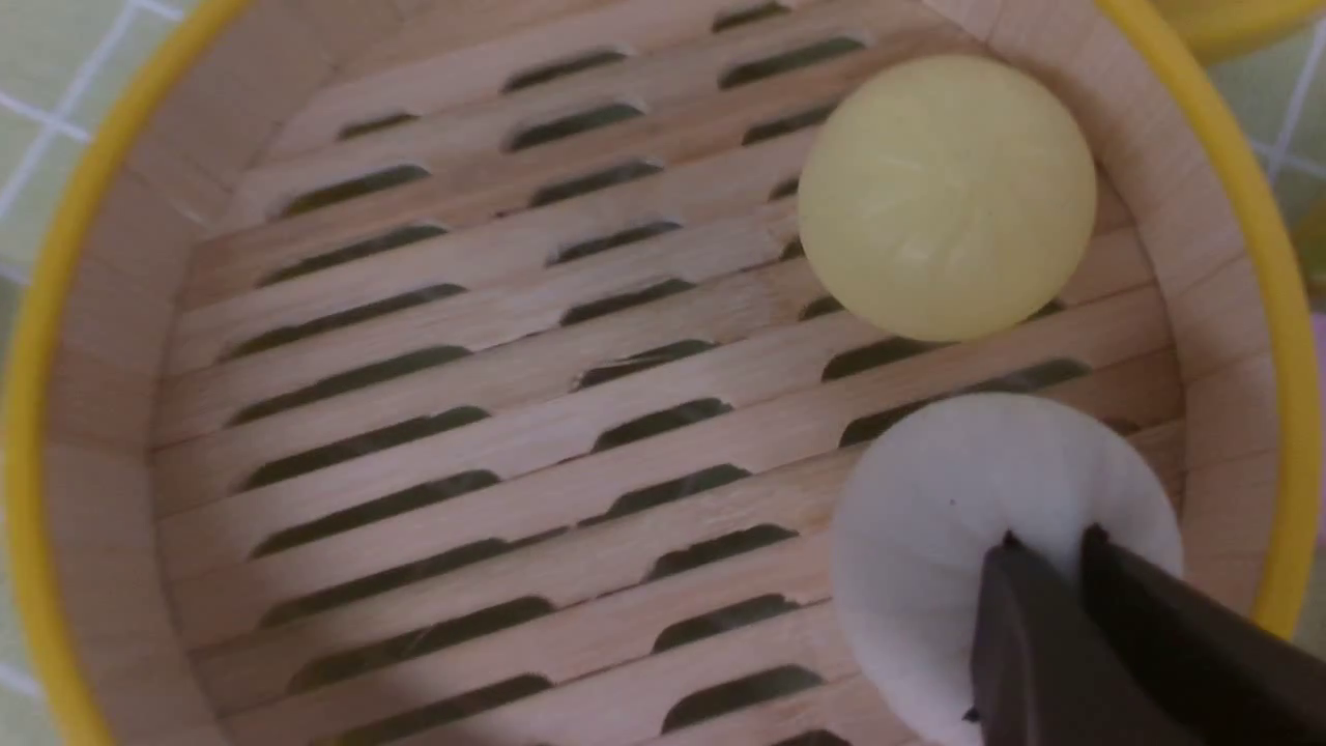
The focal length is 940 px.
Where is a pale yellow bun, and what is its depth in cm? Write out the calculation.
Location: (949, 196)
Endpoints: (798, 197), (1097, 197)
Size in the image = 1097 - 798 = 299 px
Real size ≈ 5.5 cm
Distance = focal length × real size / size in the image = 940 × 5.5 / 299 = 17.3 cm
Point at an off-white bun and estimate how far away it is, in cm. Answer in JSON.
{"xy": [963, 498], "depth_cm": 11.8}
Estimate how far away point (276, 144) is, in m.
0.206
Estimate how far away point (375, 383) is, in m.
0.200
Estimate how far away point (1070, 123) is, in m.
0.180
